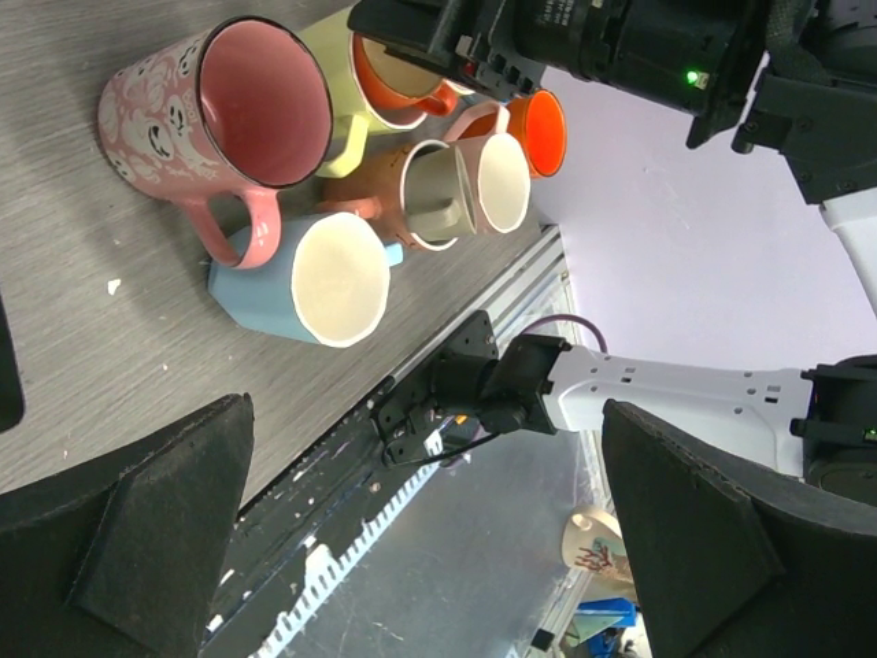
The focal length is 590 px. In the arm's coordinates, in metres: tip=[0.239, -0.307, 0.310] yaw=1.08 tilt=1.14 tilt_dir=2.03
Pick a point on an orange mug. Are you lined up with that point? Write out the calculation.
Orange mug: pixel (400, 88)
Going straight down, the gripper lands at: (19, 351)
Error right in the picture ~ 0.171 m
Error up in the picture ~ 0.164 m
Picture right, in the arm's axes = (cos(yaw), sin(yaw)) = (cos(1.08), sin(1.08)) = (0.471, 0.882)
Picture up, in the arm's axes = (-sin(yaw), cos(yaw)) = (-0.882, 0.471)
Move = error right * picture right + error up * picture up = 0.171 * (0.471, 0.882) + 0.164 * (-0.882, 0.471) = (-0.064, 0.228) m
Goal = tip + move = (0.239, -0.307) + (-0.064, 0.228) = (0.175, -0.079) m
Distance to move = sqrt((-0.064)**2 + 0.228**2) = 0.237 m
Lined up (within 0.02 m)? 0.237 >= 0.02, so no
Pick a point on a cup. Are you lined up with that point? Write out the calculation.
Cup: pixel (493, 154)
Going straight down, the gripper lands at: (19, 351)
Error right in the picture ~ 0.305 m
Error up in the picture ~ 0.151 m
Picture right, in the arm's axes = (cos(yaw), sin(yaw)) = (cos(1.08), sin(1.08)) = (0.471, 0.882)
Picture up, in the arm's axes = (-sin(yaw), cos(yaw)) = (-0.882, 0.471)
Move = error right * picture right + error up * picture up = 0.305 * (0.471, 0.882) + 0.151 * (-0.882, 0.471) = (0.010, 0.340) m
Goal = tip + move = (0.239, -0.307) + (0.010, 0.340) = (0.249, 0.033) m
Distance to move = sqrt(0.010**2 + 0.340**2) = 0.340 m
Lined up (within 0.02 m)? 0.340 >= 0.02, so no
